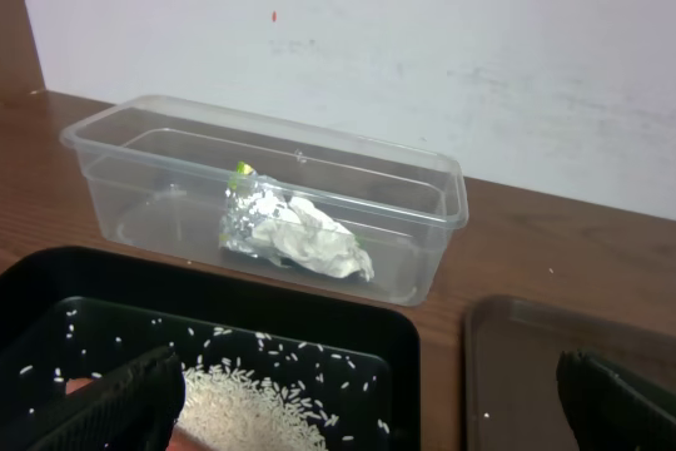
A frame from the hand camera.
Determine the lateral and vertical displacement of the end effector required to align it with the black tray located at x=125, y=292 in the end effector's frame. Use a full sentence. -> To center the black tray located at x=125, y=292 on the tool axis, the gripper moves 7.0 inches left and 4.0 inches down.
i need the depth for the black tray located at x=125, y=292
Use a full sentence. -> The depth of the black tray located at x=125, y=292 is 11.6 inches.
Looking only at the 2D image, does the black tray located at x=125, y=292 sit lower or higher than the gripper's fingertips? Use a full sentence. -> In the 2D image, the black tray located at x=125, y=292 appears higher than the gripper's fingertips.
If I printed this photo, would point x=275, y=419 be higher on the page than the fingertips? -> No.
